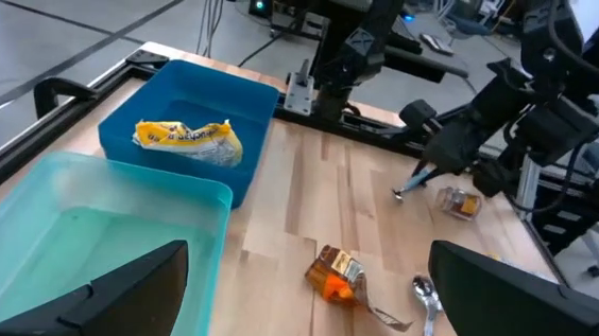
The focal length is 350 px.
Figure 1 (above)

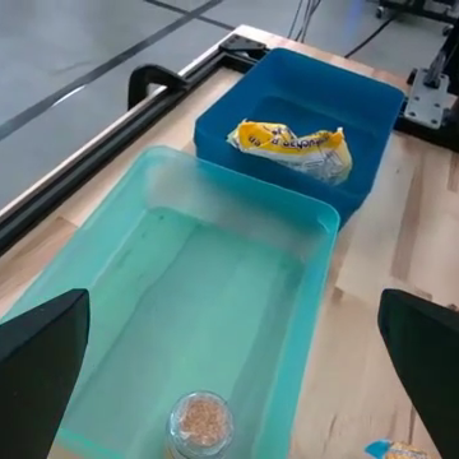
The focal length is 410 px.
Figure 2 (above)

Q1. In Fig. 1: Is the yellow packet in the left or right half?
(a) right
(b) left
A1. (b)

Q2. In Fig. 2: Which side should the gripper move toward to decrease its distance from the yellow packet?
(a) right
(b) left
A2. (a)

